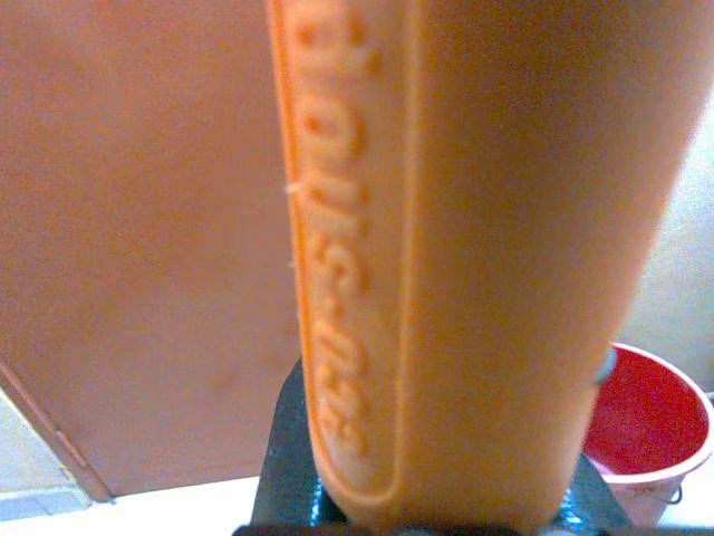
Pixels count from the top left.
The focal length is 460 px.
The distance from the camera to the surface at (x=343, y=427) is 6.5 centimetres.
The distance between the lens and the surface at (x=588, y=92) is 4.0 centimetres.
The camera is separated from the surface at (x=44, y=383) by 82.3 centimetres.
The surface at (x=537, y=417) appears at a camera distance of 5.7 centimetres.
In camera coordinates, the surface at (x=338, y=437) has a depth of 6.6 centimetres.
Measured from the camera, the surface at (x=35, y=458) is 89.9 centimetres away.
